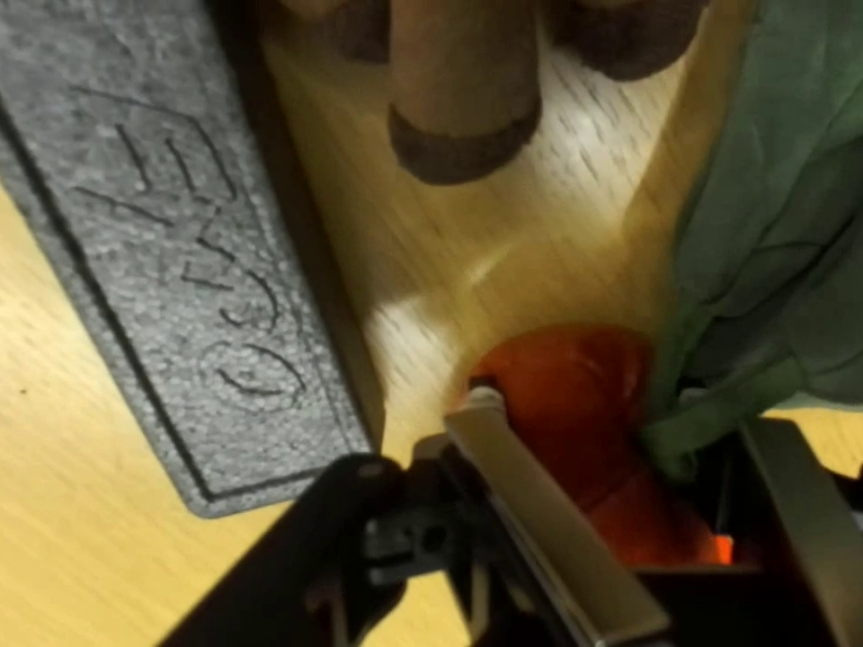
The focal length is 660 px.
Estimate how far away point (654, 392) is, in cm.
15.3
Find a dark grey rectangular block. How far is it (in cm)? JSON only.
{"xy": [98, 84], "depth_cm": 12.1}
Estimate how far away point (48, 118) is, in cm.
12.3
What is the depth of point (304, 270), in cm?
14.2
